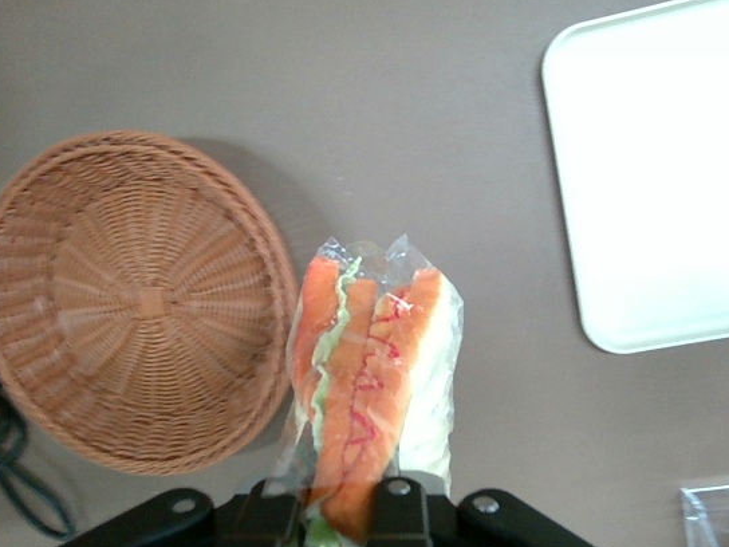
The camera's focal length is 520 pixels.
[request] Given 110 centimeters, is the point at (69,321) nearer the camera than that? Answer in JSON.
[reply] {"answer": true}
[request] Tell me how far into the scene the point at (188,102) sits, measured from the camera. Use centimeters. Answer in JSON.
[reply] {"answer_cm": 46.4}
[request] Find out if the point at (280,384) is farther than 30 centimeters from the camera
Answer in JSON.
[reply] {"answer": true}
[request] Find the depth of the point at (23,376). Use centimeters. Answer in JSON.
[reply] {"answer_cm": 47.8}
[request] Distance of the point at (150,483) from camera < 30 centimeters? Answer in JSON.
[reply] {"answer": false}
